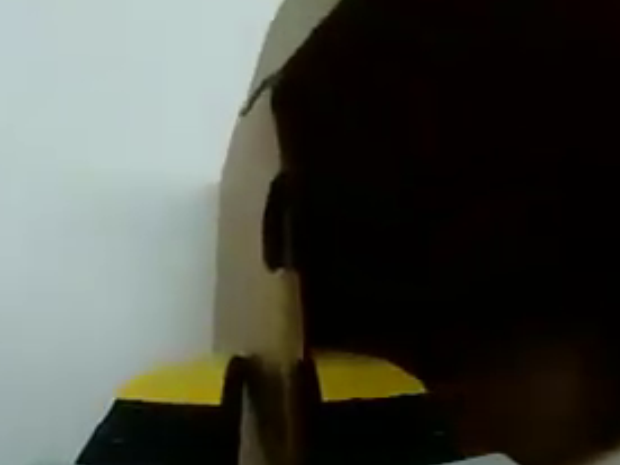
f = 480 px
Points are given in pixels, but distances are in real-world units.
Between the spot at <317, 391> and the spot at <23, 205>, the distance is 15.7 cm.
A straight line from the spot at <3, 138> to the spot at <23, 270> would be 7.2 cm long.
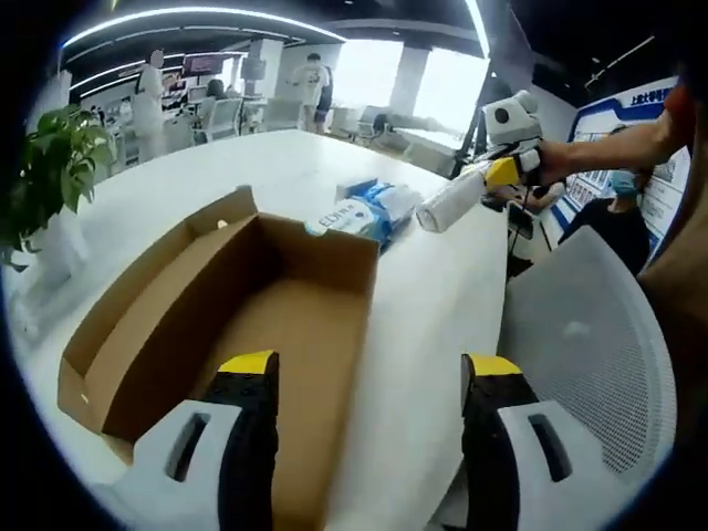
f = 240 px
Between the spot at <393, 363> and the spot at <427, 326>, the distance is 7.8 cm.
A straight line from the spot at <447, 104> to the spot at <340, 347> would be 504.0 cm long.
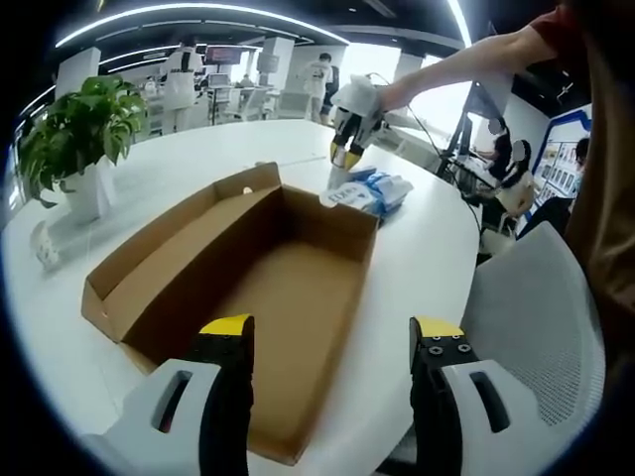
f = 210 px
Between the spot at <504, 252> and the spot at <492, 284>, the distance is 9.2 cm.
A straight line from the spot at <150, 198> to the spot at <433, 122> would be 492.4 cm long.
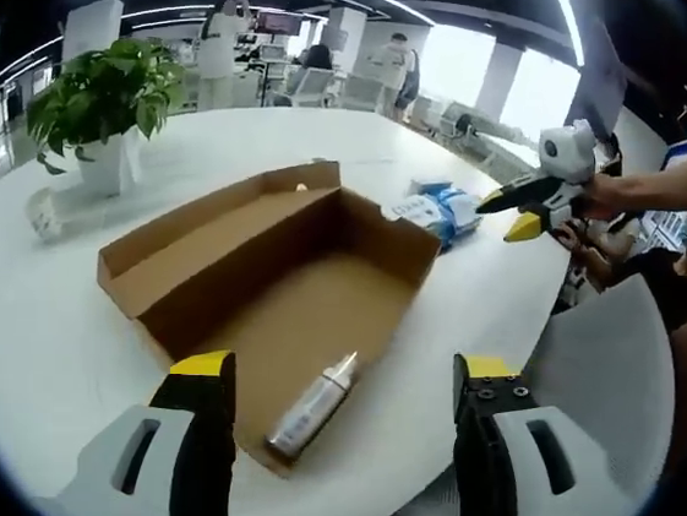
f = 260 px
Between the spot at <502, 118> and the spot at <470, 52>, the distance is 158.5 cm.
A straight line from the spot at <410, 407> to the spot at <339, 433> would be 7.9 cm long.
